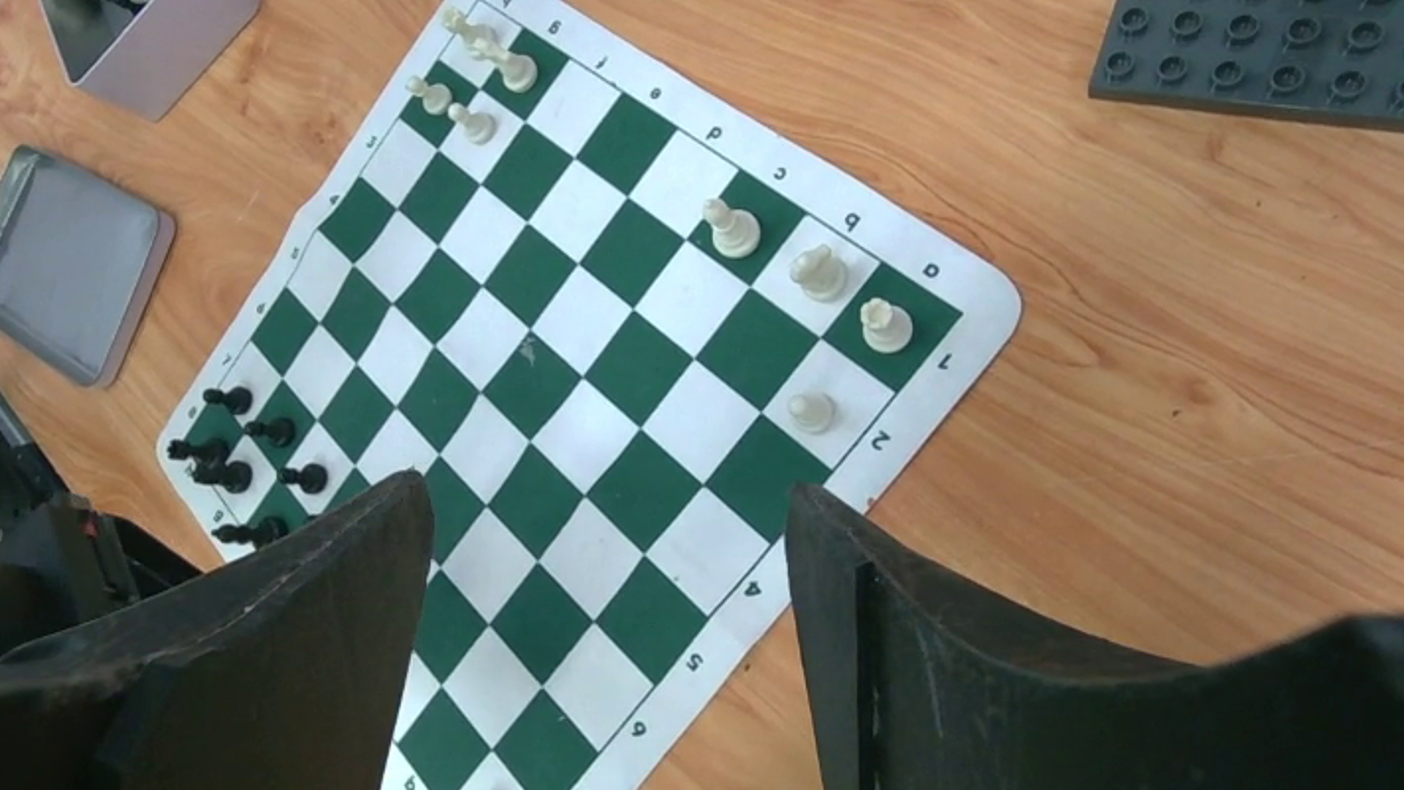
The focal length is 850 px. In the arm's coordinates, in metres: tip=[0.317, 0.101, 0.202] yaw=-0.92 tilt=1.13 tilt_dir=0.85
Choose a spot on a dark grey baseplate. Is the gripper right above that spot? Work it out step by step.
Dark grey baseplate: at (1266, 28)
Spot straight below the gripper: (826, 539)
Error right in the image ≈ 0.155 m
Error up in the image ≈ 0.159 m
Image right, in the arm's axes = (cos(yaw), sin(yaw)) = (cos(-0.92), sin(-0.92)) = (0.606, -0.796)
Image up, in the arm's axes = (-sin(yaw), cos(yaw)) = (0.796, 0.606)
Move = error right × image right + error up × image up = 0.155 × (0.606, -0.796) + 0.159 × (0.796, 0.606) = (0.220, -0.027) m
Goal = tip + move = (0.317, 0.101) + (0.220, -0.027) = (0.537, 0.074) m
Distance to move = √(0.220² + (-0.027)²) = 0.222 m
Lined up (within 0.02 m)? 0.222 ≥ 0.02, so no
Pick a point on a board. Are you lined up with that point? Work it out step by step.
Board: at (504, 334)
Spot straight below the gripper: (826, 539)
Error right in the image ≈ -0.144 m
Error up in the image ≈ 0.097 m
Image right, in the arm's axes = (cos(yaw), sin(yaw)) = (cos(-0.92), sin(-0.92)) = (0.606, -0.796)
Image up, in the arm's axes = (-sin(yaw), cos(yaw)) = (0.796, 0.606)
Move = error right × image right + error up × image up = -0.144 × (0.606, -0.796) + 0.097 × (0.796, 0.606) = (-0.010, 0.173) m
Goal = tip + move = (0.317, 0.101) + (-0.010, 0.173) = (0.307, 0.274) m
Distance to move = √((-0.010)² + 0.173²) = 0.173 m
Lined up (within 0.02 m)? 0.173 ≥ 0.02, so no
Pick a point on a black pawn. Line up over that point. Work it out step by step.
Black pawn: at (237, 399)
Spot straight below the gripper: (826, 539)
Error right in the image ≈ -0.314 m
Error up in the image ≈ 0.082 m
Image right, in the arm's axes = (cos(yaw), sin(yaw)) = (cos(-0.92), sin(-0.92)) = (0.606, -0.796)
Image up, in the arm's axes = (-sin(yaw), cos(yaw)) = (0.796, 0.606)
Move = error right × image right + error up × image up = -0.314 × (0.606, -0.796) + 0.082 × (0.796, 0.606) = (-0.125, 0.300) m
Goal = tip + move = (0.317, 0.101) + (-0.125, 0.300) = (0.192, 0.401) m
Distance to move = √((-0.125)² + 0.300²) = 0.325 m
Lined up to begin with (within 0.02 m)? 0.325 ≥ 0.02, so no
